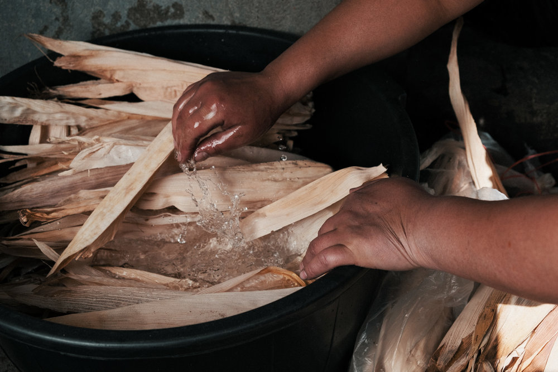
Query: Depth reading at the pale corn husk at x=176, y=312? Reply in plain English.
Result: Along the camera's viewing axis, the pale corn husk at x=176, y=312 is 61.2 cm out.
